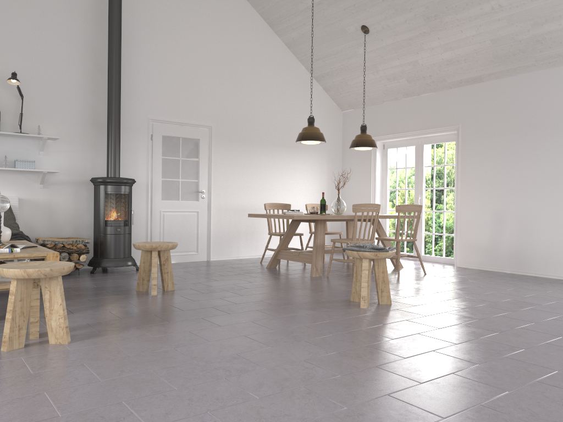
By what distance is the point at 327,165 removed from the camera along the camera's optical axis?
8920 mm

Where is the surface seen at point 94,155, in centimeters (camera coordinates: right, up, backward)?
(-247, 74, -645)

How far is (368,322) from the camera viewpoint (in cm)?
361

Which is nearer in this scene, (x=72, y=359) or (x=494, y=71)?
(x=72, y=359)

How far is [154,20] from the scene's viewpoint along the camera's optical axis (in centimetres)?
690

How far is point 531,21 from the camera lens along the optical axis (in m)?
5.71

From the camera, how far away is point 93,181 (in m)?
6.04

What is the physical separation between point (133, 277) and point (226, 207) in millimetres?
2300

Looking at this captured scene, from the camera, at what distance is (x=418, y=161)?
798cm

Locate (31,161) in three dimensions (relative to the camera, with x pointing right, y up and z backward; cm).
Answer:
(-299, 59, -583)

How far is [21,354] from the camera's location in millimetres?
2744

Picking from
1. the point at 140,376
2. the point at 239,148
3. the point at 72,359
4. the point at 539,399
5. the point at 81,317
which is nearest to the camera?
the point at 539,399

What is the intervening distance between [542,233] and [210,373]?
17.3ft

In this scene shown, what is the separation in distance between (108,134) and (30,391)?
4.46 metres

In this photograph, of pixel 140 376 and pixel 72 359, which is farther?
pixel 72 359

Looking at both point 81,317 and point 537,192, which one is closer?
point 81,317

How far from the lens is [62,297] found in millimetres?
2978

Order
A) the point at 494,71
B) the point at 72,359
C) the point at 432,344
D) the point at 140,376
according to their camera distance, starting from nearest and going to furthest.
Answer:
the point at 140,376 < the point at 72,359 < the point at 432,344 < the point at 494,71

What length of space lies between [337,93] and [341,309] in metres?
5.50

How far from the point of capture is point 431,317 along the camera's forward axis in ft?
12.5

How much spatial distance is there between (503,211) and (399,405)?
5208 mm

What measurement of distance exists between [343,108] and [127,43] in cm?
402

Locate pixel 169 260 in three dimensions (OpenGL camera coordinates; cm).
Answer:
(-111, -49, -484)
